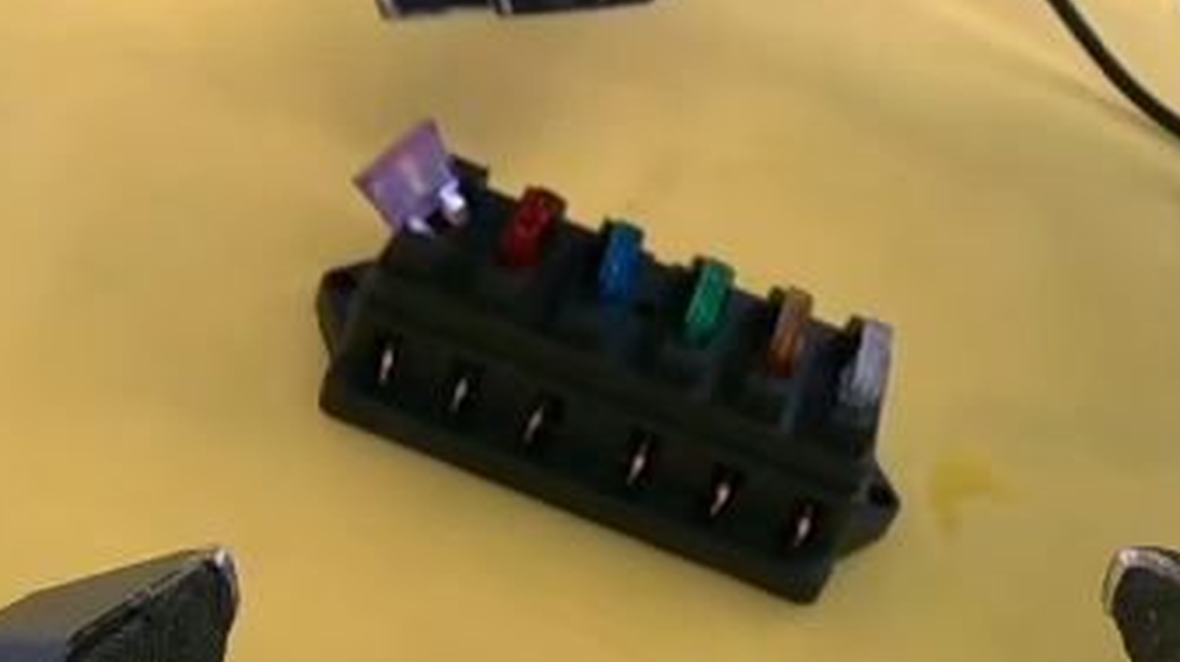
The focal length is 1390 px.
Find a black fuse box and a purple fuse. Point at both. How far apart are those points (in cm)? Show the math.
Black fuse box: pixel (561, 366), depth ~ 23.4 cm
Purple fuse: pixel (407, 183), depth ~ 24.3 cm
Difference in the image plane ~ 4.2 cm
Depth difference = 24.3 - 23.4 = 0.9 cm
Distance = sqrt(difference in the image plane**2 + depth difference**2) = sqrt(4.2**2 + 0.9**2) = 4.3 cm
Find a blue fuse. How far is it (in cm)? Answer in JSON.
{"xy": [625, 243], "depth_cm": 24.2}
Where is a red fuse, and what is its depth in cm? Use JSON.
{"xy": [537, 211], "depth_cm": 24.2}
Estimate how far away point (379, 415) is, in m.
0.242
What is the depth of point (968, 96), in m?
0.397
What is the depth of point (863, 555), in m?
0.262
